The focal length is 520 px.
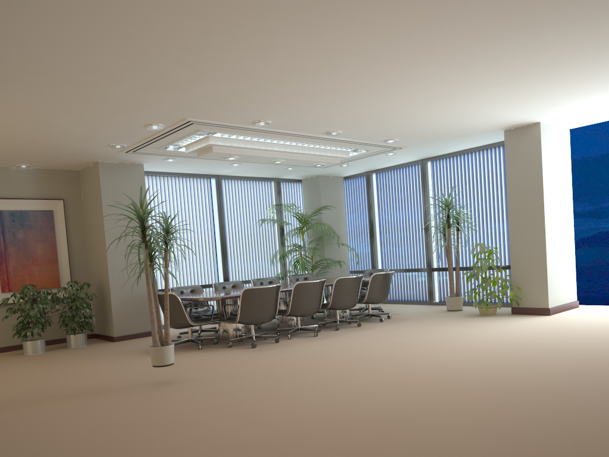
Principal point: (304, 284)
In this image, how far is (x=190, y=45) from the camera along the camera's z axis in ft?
14.3

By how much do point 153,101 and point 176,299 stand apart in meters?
2.70

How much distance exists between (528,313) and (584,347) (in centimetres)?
285

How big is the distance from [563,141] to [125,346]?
7894 millimetres

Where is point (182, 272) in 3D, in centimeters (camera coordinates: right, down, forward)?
(-246, -24, 1063)

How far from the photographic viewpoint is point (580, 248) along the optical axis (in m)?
31.3

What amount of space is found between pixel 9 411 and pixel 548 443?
4.49m

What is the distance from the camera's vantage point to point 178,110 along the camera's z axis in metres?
6.21

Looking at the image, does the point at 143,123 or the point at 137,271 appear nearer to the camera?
the point at 143,123

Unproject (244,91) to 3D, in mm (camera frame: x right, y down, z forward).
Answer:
(-654, -2083, 5681)

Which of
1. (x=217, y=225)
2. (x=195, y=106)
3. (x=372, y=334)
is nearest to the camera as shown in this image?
(x=195, y=106)

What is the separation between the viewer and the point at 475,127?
26.9 ft

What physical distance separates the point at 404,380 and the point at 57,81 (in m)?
4.32

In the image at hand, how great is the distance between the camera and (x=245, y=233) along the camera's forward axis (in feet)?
38.0

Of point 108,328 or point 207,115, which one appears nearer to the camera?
point 207,115

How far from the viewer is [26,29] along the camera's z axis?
12.7ft

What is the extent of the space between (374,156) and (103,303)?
5656 mm

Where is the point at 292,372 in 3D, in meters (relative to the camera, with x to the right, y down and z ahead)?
(-0.12, 0.94, 5.57)

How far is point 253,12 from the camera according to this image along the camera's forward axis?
387 centimetres

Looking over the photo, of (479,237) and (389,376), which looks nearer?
(389,376)

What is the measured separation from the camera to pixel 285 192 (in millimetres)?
12343

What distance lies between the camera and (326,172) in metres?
11.7

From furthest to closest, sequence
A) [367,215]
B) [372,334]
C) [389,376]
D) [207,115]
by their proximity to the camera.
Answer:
[367,215], [372,334], [207,115], [389,376]
